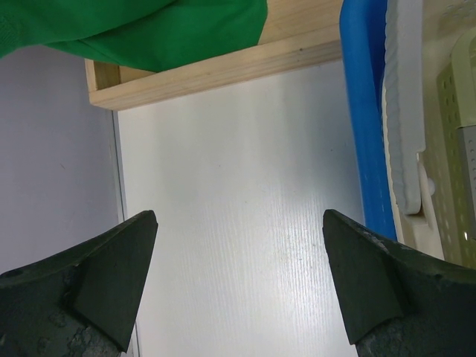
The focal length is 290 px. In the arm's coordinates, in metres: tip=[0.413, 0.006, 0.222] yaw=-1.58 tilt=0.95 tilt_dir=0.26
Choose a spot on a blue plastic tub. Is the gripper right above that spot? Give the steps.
Blue plastic tub: pixel (362, 16)
Spot straight below the gripper: (299, 197)
Gap right in the picture ≈ 0.065 m
Gap up in the picture ≈ 0.133 m
Picture right, in the arm's axes = (cos(yaw), sin(yaw)) = (cos(-1.58), sin(-1.58)) = (-0.009, -1.000)
Picture up, in the arm's axes = (-sin(yaw), cos(yaw)) = (1.000, -0.009)
Move = gap right · picture right + gap up · picture up = 0.065 · (-0.009, -1.000) + 0.133 · (1.000, -0.009) = (0.132, -0.066) m
New position = tip + move = (0.413, 0.006) + (0.132, -0.066) = (0.545, -0.060) m
Distance to move = √(0.132² + (-0.066)²) = 0.148 m
Lined up (within 0.02 m)? 0.148 ≥ 0.02, so no
